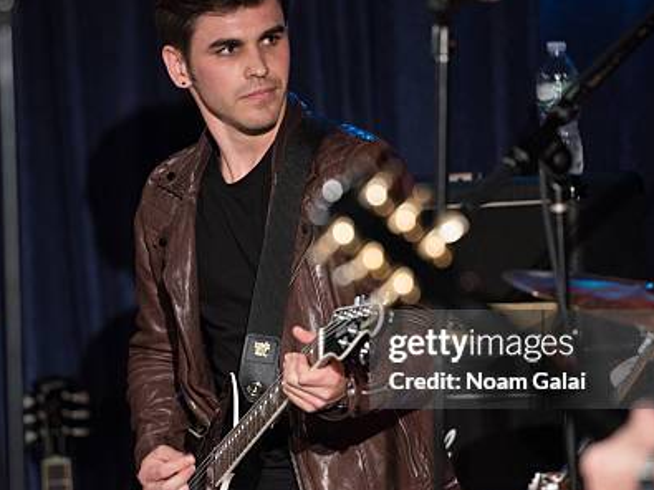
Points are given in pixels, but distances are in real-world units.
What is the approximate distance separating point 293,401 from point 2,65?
135 centimetres

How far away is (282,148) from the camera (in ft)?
21.9

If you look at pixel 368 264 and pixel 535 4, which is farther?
pixel 535 4

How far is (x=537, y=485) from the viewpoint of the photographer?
6.51m

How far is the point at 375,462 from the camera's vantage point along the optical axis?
6.25 meters

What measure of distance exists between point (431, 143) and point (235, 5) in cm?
252

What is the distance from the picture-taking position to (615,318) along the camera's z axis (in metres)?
6.41

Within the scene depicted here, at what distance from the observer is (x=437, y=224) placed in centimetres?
518

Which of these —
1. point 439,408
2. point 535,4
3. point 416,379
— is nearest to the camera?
point 439,408

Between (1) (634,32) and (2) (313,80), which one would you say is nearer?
(1) (634,32)

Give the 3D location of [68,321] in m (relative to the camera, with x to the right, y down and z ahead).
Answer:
(-0.92, 0.27, 9.88)

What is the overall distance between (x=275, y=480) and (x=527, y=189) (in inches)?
63.9

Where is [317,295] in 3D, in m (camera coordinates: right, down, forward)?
(-0.02, 0.12, 6.44)

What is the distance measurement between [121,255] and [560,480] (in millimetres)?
3566

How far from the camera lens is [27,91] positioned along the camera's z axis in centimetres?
991

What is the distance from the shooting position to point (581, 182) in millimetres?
7528

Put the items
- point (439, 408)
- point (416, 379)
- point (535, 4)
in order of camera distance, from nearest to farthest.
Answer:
1. point (439, 408)
2. point (416, 379)
3. point (535, 4)

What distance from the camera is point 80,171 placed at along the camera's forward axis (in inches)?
387

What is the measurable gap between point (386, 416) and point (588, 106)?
9.45ft

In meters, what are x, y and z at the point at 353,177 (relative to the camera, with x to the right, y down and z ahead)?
(0.06, -0.16, 6.58)

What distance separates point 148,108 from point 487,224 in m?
2.30

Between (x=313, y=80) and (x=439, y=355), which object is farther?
(x=313, y=80)

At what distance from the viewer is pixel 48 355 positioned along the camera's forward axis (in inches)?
389
